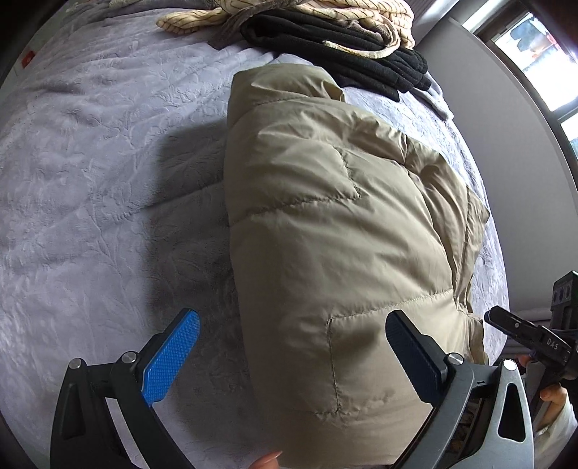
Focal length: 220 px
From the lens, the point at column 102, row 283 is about 0.194 m away.
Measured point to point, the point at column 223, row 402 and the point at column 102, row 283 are 0.202 m apart.
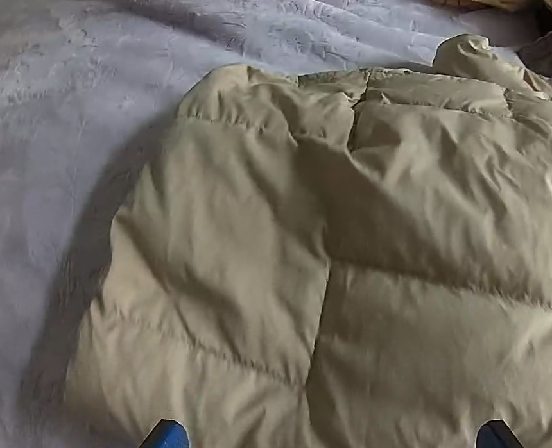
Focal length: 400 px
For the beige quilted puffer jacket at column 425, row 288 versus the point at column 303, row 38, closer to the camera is the beige quilted puffer jacket at column 425, row 288.
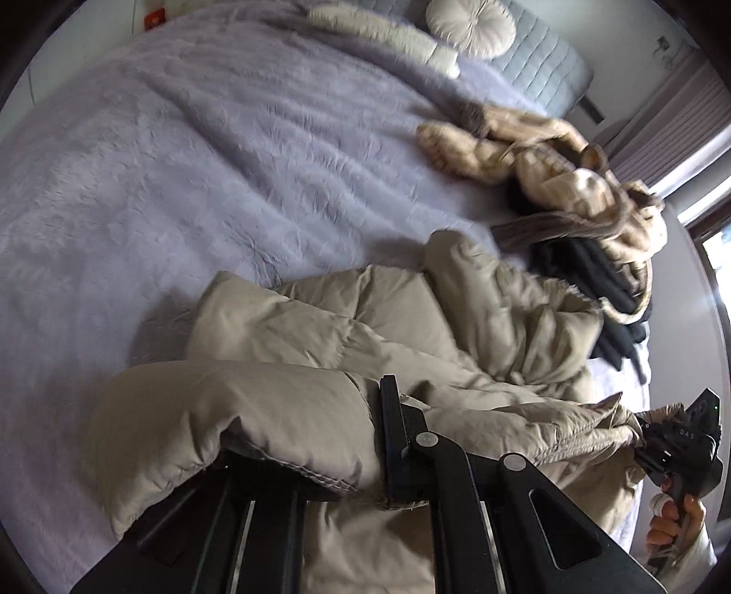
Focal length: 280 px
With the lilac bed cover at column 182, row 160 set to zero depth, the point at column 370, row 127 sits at 0.139 m.
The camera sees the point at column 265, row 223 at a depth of 0.246 m.
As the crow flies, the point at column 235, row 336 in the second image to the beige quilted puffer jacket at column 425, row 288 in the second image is 0.083 m.
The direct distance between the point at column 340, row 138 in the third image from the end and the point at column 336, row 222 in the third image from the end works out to 0.086 m.
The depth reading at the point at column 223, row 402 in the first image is 0.201 m.
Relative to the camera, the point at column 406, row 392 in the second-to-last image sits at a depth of 0.134 m.
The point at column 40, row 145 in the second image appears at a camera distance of 0.297 m.
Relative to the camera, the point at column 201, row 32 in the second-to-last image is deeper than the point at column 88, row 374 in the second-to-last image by 0.205 m.
